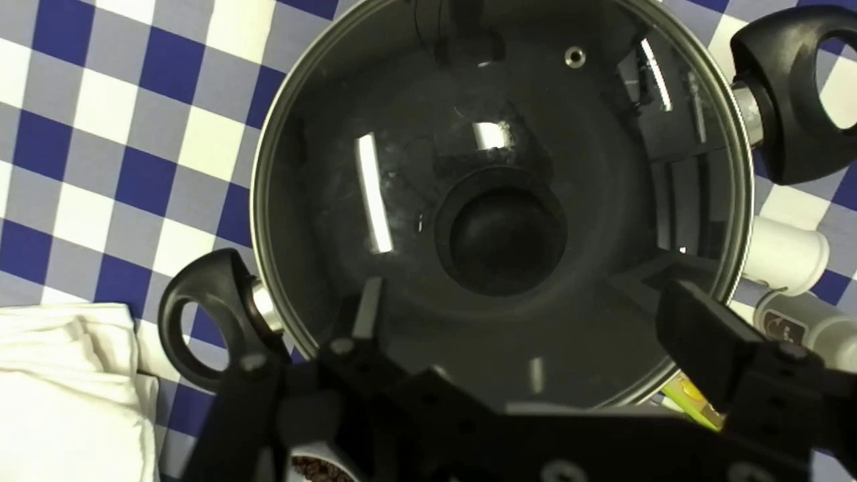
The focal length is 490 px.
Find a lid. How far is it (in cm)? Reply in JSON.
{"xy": [456, 205], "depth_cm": 21.1}
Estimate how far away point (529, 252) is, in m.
0.204
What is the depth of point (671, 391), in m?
0.342
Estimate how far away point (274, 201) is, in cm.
26.0
